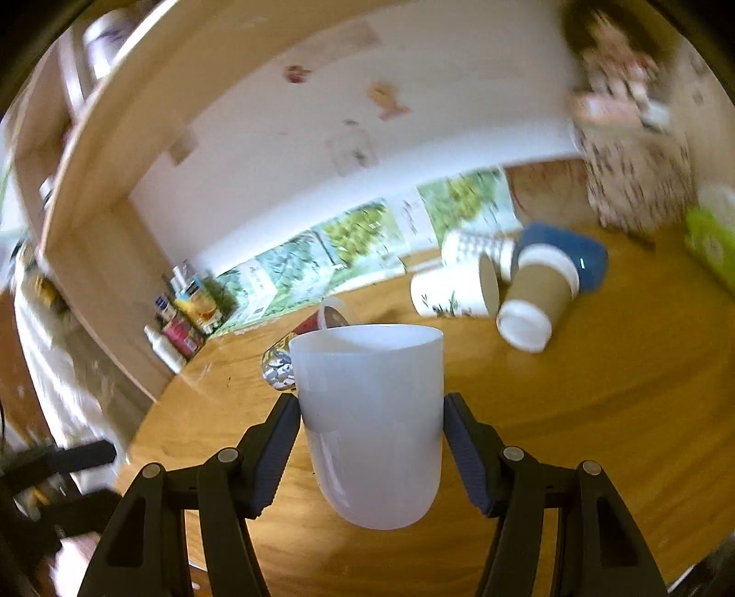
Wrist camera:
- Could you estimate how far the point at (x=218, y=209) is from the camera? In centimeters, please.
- 49.3 centimeters
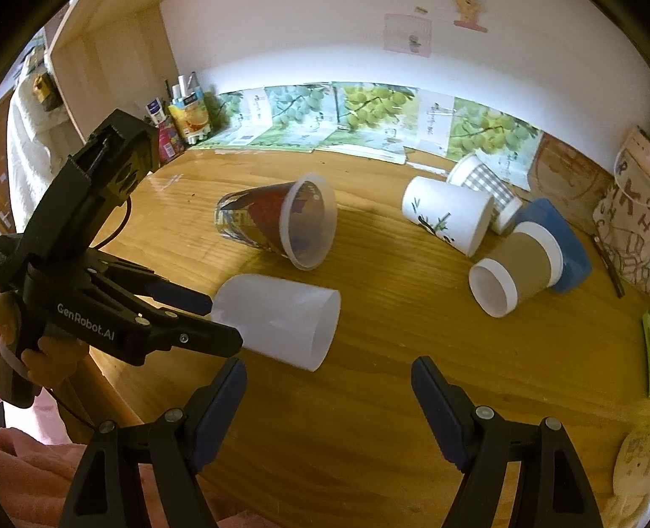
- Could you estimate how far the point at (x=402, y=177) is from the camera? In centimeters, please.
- 34.2 centimeters
